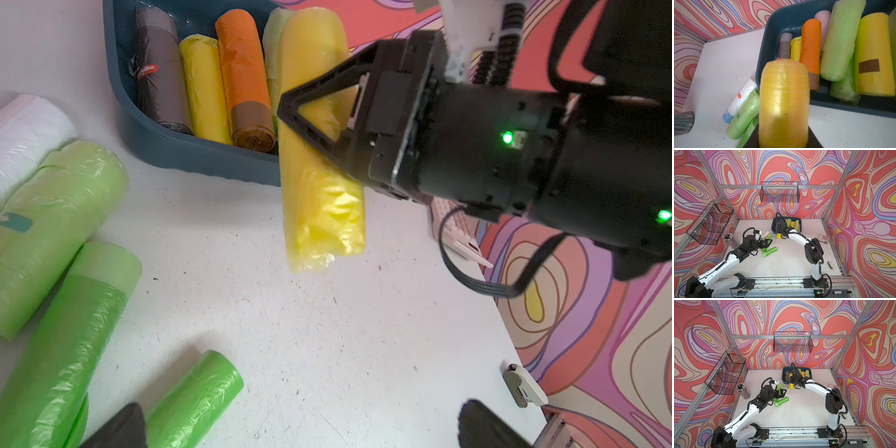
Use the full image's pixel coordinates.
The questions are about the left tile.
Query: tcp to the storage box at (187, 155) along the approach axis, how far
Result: Approximately 22.8 cm.
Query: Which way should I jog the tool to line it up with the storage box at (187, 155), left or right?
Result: Left.
